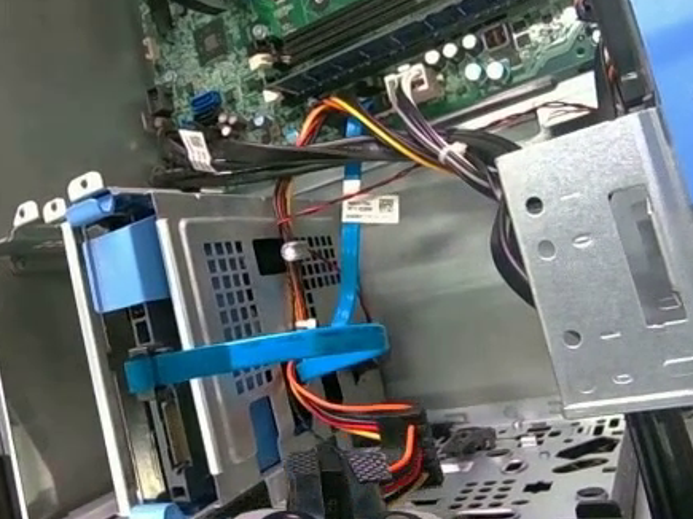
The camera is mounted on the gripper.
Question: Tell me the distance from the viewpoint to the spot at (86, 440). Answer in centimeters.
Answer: 27.5

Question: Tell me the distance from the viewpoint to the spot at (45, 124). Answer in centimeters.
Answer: 28.4

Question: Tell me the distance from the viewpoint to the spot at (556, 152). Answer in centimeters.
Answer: 14.2

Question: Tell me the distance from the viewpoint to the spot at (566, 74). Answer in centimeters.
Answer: 28.3

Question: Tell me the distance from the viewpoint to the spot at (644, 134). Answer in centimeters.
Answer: 13.4

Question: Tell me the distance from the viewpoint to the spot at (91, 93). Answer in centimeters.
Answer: 32.2

